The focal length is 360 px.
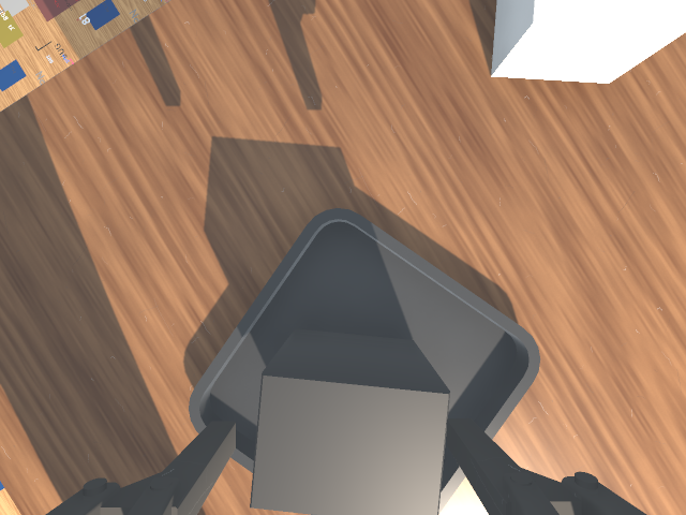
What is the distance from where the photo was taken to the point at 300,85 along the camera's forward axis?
0.240 meters

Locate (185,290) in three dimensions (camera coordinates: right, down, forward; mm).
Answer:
(-105, 22, 243)

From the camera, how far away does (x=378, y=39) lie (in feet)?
0.782

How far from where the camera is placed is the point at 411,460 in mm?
147

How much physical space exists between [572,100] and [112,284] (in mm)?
328

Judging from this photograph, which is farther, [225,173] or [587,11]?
[225,173]

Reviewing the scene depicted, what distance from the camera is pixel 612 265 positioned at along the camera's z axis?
0.775ft

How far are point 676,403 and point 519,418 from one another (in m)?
0.102

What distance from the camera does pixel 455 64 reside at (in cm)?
23.7

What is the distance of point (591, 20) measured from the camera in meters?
0.180

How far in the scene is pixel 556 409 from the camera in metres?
0.238

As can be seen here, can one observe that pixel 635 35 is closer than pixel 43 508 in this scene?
Yes

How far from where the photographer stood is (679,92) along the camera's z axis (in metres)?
0.234

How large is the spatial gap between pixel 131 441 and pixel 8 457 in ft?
0.282

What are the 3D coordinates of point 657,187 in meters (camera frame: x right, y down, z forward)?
(0.204, -0.045, 0.235)

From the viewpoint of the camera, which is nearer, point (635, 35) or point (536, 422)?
point (635, 35)

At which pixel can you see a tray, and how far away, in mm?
[375,305], 237 mm

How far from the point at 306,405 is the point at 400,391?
1.53 inches

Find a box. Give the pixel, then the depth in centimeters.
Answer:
(349, 427), 14.8 centimeters
